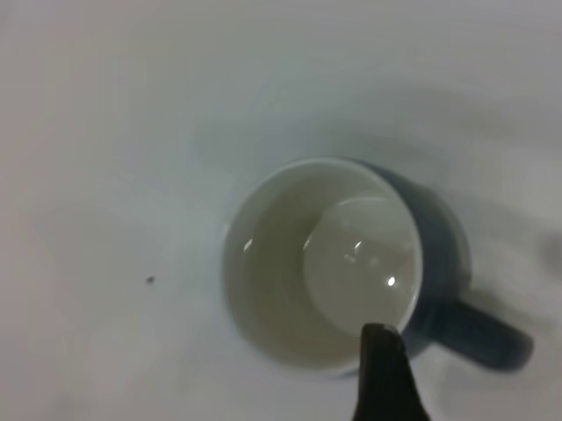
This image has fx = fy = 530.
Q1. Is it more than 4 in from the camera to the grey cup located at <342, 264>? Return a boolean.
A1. true

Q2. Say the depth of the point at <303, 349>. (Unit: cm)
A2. 21.8 cm

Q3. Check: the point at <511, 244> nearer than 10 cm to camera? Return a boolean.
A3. false

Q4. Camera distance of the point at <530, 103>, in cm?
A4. 23.9 cm

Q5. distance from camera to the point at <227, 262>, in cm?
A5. 21.4 cm

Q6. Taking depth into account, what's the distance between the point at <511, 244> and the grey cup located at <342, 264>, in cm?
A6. 7.7 cm

